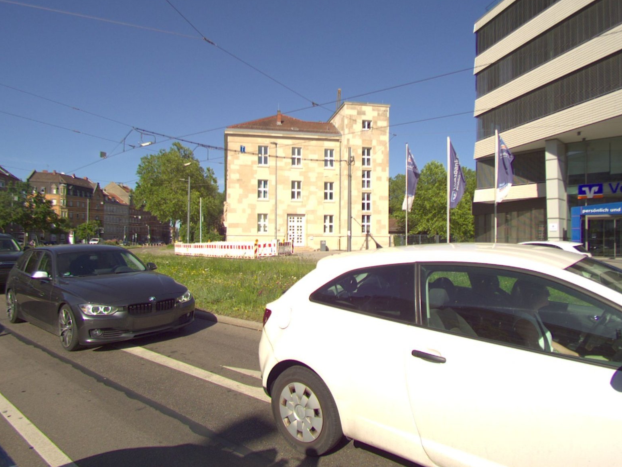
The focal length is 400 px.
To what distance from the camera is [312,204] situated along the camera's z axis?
141 ft

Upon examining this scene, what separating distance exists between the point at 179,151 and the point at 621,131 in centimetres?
5971

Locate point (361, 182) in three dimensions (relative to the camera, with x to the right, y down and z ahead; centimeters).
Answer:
(534, -527, 4278)

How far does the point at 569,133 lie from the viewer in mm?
27615

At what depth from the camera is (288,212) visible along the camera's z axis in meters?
42.5

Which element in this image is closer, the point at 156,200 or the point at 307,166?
the point at 307,166

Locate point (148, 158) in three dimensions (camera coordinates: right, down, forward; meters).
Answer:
(-27.64, -12.44, 66.62)

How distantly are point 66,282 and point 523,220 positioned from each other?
35628 mm

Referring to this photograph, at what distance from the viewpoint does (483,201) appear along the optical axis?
35.1 metres

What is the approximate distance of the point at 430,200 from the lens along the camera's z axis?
65.8m

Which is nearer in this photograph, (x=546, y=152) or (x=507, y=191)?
(x=507, y=191)

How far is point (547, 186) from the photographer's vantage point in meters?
31.3

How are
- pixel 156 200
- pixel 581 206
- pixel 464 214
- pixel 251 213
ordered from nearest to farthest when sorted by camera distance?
1. pixel 581 206
2. pixel 251 213
3. pixel 156 200
4. pixel 464 214

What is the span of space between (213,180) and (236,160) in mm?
29066

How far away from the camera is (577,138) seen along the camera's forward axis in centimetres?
2901

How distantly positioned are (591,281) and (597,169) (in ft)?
110

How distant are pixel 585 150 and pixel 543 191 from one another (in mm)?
3786

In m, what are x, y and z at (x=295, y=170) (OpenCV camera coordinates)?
(-1.71, -6.49, 42.82)

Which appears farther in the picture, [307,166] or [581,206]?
[307,166]

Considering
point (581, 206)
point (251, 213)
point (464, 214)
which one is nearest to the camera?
point (581, 206)

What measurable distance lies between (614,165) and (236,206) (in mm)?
31470

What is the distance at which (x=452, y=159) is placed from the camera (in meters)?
23.4

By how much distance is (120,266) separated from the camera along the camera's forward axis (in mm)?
7462
